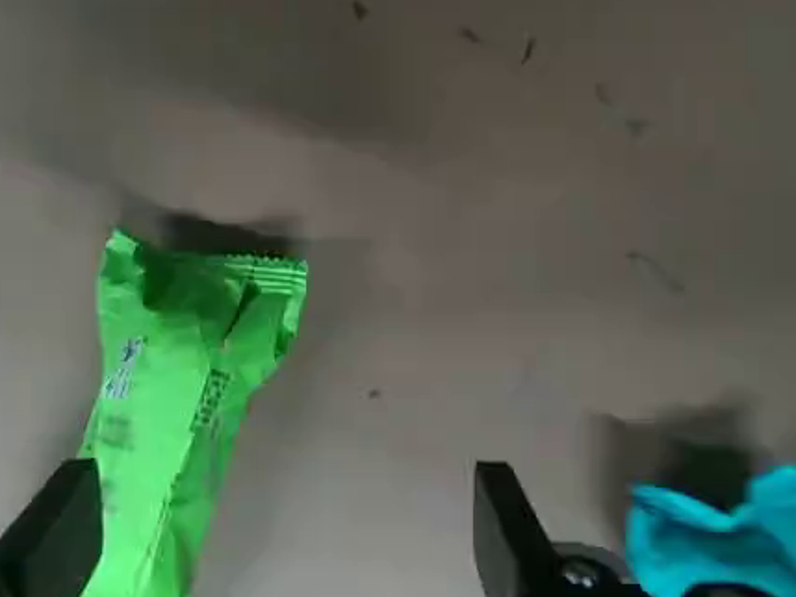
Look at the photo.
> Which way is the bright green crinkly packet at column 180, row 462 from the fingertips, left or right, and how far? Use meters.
0.029 meters to the left
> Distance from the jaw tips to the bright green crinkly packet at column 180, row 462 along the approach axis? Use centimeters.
About 2.4 centimeters
